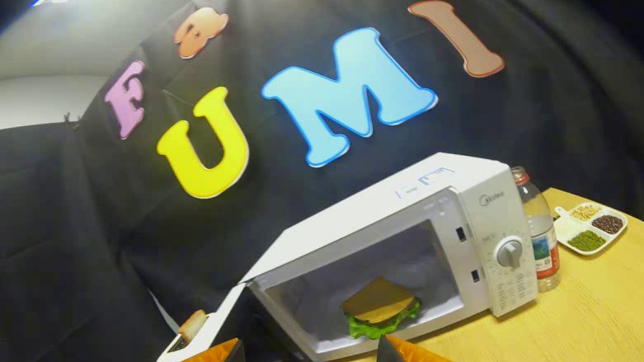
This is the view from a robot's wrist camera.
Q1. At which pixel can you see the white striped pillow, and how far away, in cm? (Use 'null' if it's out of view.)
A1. null

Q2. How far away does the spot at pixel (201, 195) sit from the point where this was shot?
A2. Approximately 75.5 cm.

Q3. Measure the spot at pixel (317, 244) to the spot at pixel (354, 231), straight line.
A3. 5.7 cm

